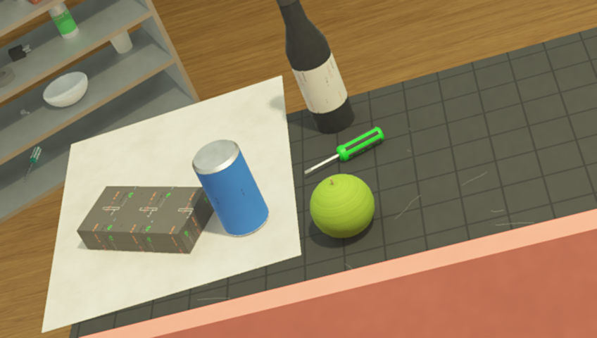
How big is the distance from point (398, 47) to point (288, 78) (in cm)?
32.8

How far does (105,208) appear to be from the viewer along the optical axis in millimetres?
1540

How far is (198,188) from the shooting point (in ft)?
4.926

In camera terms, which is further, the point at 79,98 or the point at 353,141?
the point at 79,98

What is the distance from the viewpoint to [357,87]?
9.778ft

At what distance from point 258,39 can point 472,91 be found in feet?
6.166

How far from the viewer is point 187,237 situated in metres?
1.459

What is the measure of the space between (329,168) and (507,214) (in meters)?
0.286

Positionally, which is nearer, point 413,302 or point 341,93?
point 413,302

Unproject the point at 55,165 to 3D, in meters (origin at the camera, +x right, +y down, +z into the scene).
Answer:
(-0.706, -0.009, 3.161)

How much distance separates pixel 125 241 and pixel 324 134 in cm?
32.2

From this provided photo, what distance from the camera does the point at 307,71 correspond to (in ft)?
4.903

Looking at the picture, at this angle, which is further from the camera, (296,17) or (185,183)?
(185,183)

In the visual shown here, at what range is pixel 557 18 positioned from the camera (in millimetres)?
2914

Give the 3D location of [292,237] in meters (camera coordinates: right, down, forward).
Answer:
(-0.008, 0.090, 1.421)

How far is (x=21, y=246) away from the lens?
294.3 cm

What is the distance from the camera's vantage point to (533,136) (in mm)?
1414

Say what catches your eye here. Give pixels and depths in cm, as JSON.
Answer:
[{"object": "screwdriver", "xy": [354, 146], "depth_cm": 149.3}]
